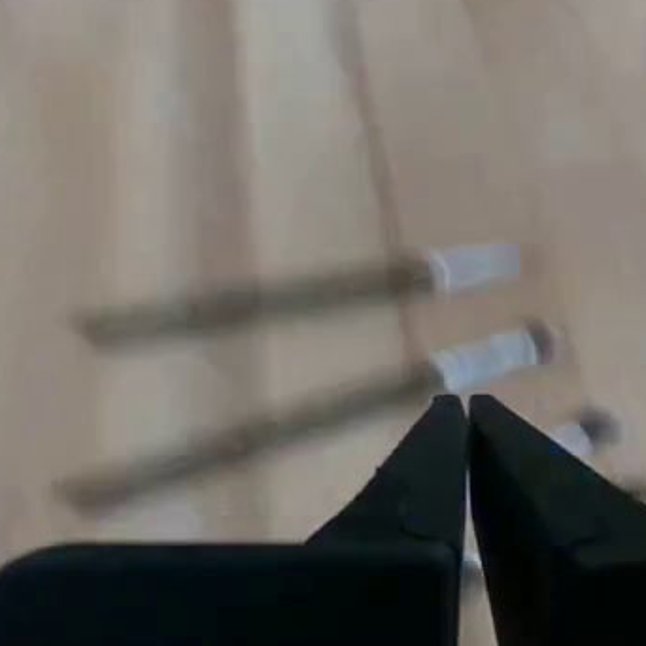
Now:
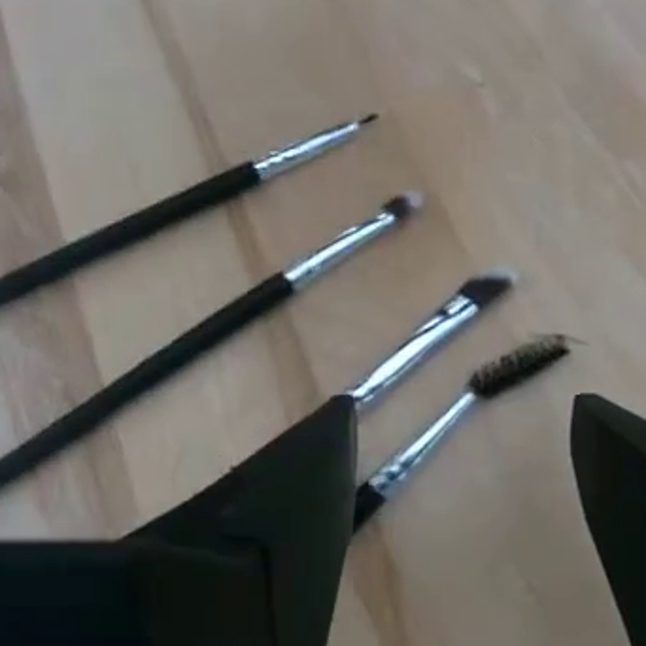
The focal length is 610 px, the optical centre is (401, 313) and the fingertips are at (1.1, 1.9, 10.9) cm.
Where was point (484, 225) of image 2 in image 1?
[602, 369]
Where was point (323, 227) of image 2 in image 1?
[473, 333]
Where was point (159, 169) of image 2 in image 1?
[344, 234]
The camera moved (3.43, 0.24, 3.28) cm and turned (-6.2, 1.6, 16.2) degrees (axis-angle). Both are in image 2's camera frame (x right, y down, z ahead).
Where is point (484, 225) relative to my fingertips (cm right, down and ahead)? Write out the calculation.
Same point in image 1: (602, 369)
Lens distortion: small
Without the rotation = (602, 369) rotated by (6.2, -1.6, -16.2) degrees = (582, 248)
Shift in x = 582 − 484 = 98 px
Pixels from centre = 582 − 401 = 181 px
Depth = (focal length × move right − pixels from centre × move ahead) ÷ shift = (610 × 3.43 − 181 × 3.28) ÷ 98 = (2092.3 − 593.68) ÷ 98 = 1498.62 ÷ 98 = 15.3 cm
Right of the camera = (x − centre x) × depth ÷ focal length = (484 − 401) × 15.3 ÷ 610 = 2.1 cm
Down from the camera = (y − centre y) × depth ÷ focal length = (225 − 313) × 15.3 ÷ 610 = -2.2 cm
From the fingertips = (right, down, depth) − fingertips = (2.1, -2.2, 15.3) − (1.1, 1.9, 10.9) = (1.0, -4.1, 4.4) cm
Between the fingers? no
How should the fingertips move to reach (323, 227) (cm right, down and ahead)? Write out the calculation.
Same point in image 1: (473, 333)
Lens distortion: small
Without the rotation = (473, 333) rotated by (6.2, -1.6, -16.2) degrees = (450, 249)
Shift in x = 450 − 323 = 127 px
Pixels from centre = 450 − 401 = 49 px
Depth = (focal length × move right − pixels from centre × move ahead) ÷ shift = (610 × 3.43 − 49 × 3.28) ÷ 127 = (2092.3 − 160.72) ÷ 127 = 1931.58 ÷ 127 = 15.2 cm
Right of the camera = (x − centre x) × depth ÷ focal length = (323 − 401) × 15.2 ÷ 610 = -1.9 cm
Down from the camera = (y − centre y) × depth ÷ focal length = (227 − 313) × 15.2 ÷ 610 = -2.1 cm
From the fingertips = (right, down, depth) − fingertips = (-1.9, -2.1, 15.2) − (1.1, 1.9, 10.9) = (-3.0, -4.0, 4.3) cm
Between the fingers? no
